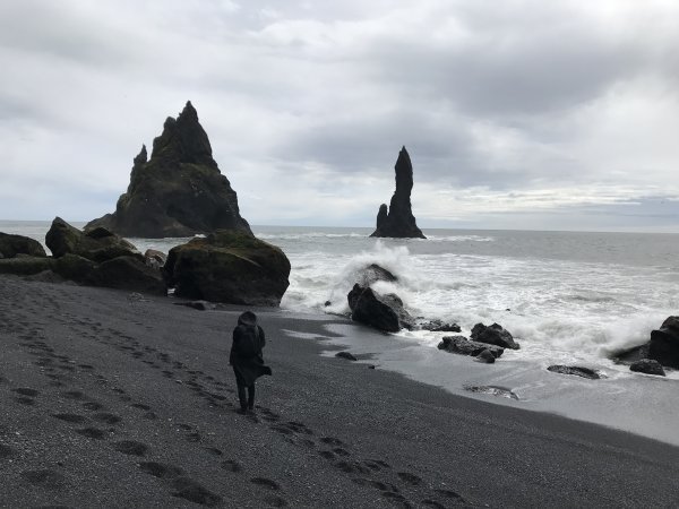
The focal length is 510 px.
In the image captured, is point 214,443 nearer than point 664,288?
Yes

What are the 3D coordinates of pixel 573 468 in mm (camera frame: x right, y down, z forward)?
(2687, 2466, 5887)

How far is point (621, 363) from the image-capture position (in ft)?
39.6

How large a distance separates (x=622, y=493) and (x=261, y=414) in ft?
13.3

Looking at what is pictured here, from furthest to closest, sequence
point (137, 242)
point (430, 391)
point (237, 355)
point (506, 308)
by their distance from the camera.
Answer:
1. point (137, 242)
2. point (506, 308)
3. point (430, 391)
4. point (237, 355)

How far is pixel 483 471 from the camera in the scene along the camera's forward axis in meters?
5.51

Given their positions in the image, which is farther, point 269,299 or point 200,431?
point 269,299

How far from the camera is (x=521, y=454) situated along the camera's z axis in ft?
20.2

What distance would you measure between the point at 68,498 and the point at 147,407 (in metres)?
2.21

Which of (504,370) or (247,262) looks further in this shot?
(247,262)

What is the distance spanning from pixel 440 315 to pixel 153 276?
406 inches

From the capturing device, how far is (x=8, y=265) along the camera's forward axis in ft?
59.3

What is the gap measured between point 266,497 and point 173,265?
55.8 ft

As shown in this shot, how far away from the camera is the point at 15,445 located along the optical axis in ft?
13.2

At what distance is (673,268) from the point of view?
36.3m

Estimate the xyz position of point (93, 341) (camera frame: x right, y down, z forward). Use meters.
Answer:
(-4.26, 1.50, 8.85)

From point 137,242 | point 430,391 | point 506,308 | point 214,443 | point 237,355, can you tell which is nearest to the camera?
point 214,443

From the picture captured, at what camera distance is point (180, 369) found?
26.1 ft

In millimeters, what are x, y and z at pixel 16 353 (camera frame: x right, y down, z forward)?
(-4344, 1331, 6883)

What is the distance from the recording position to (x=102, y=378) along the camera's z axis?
6469mm

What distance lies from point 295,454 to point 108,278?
49.9 ft

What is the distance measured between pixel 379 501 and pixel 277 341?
8268 mm

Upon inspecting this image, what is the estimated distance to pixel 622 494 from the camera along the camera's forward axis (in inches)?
209
